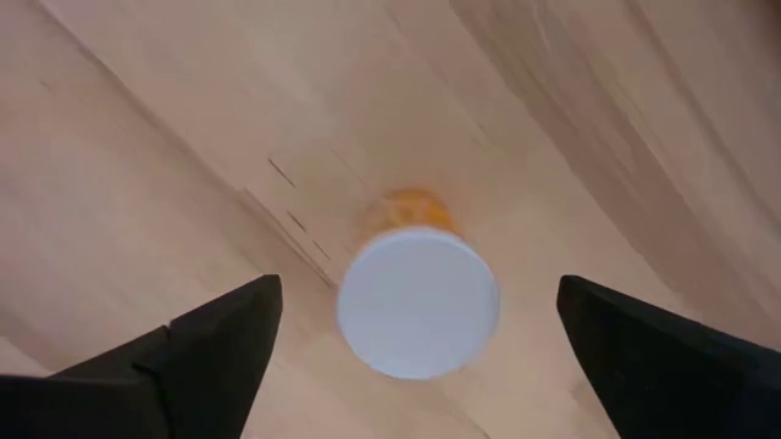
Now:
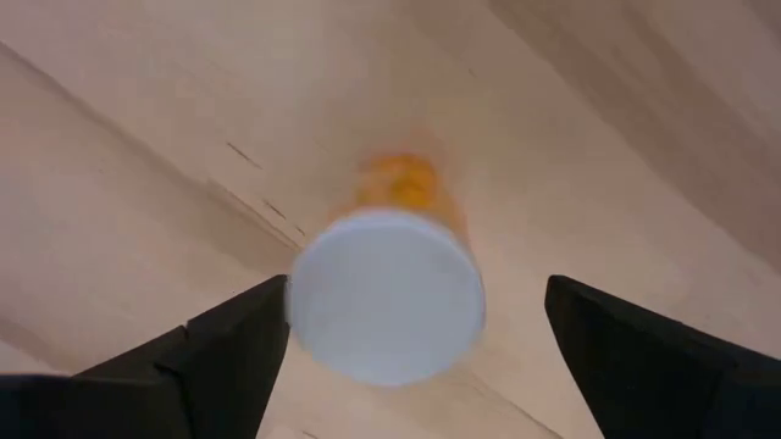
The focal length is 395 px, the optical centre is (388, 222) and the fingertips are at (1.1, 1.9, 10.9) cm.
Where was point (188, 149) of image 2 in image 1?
[230, 158]
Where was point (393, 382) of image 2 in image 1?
[415, 376]
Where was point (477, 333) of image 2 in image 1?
[489, 338]
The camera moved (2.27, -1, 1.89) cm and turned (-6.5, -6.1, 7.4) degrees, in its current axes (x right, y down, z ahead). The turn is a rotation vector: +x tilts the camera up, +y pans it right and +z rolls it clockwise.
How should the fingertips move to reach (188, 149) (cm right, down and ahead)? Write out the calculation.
Same point in image 1: (230, 158)
Lens distortion: small
With the camera's turn undone = (230, 158) rotated by (6.5, 6.1, -7.4) degrees = (264, 132)
Parallax in x = 264 - 188 = 76 px
Pixels from centre = 264 - 388 = -124 px
Depth = (focal length * move right - pixels from centre * move ahead) / parallax = (395 * 2.27 - (-124) * 1.89) / 76 = (896.65 - (-234.36)) / 76 = 1131.01 / 76 = 14.9 cm
Right of the camera = (x - centre x) * depth / focal length = (188 - 388) * 14.9 / 395 = -7.5 cm
Down from the camera = (y - centre y) * depth / focal length = (149 - 222) * 14.9 / 395 = -2.8 cm
From the fingertips = (right, down, depth) - fingertips = (-7.5, -2.8, 14.9) - (1.1, 1.9, 10.9) = (-8.6, -4.7, 4.0) cm
Would closing now pinch that exact spot? no
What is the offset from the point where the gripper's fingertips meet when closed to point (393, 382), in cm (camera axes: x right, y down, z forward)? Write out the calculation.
Same point in image 1: (415, 376)
Lens distortion: small
With the camera's turn undone = (415, 376) rotated by (6.5, 6.1, -7.4) degrees = (472, 321)
Parallax in x = 472 - 393 = 79 px
Pixels from centre = 472 - 388 = 84 px
Depth = (focal length * move right - pixels from centre * move ahead) / parallax = (395 * 2.27 - 84 * 1.89) / 79 = (896.65 - 158.76) / 79 = 737.89 / 79 = 9.3 cm
Right of the camera = (x - centre x) * depth / focal length = (393 - 388) * 9.3 / 395 = 0.1 cm
Down from the camera = (y - centre y) * depth / focal length = (382 - 222) * 9.3 / 395 = 3.8 cm
From the fingertips = (right, down, depth) - fingertips = (0.1, 3.8, 9.3) - (1.1, 1.9, 10.9) = (-1.0, 1.9, -1.6) cm
Would closing now pinch that exact spot? maybe
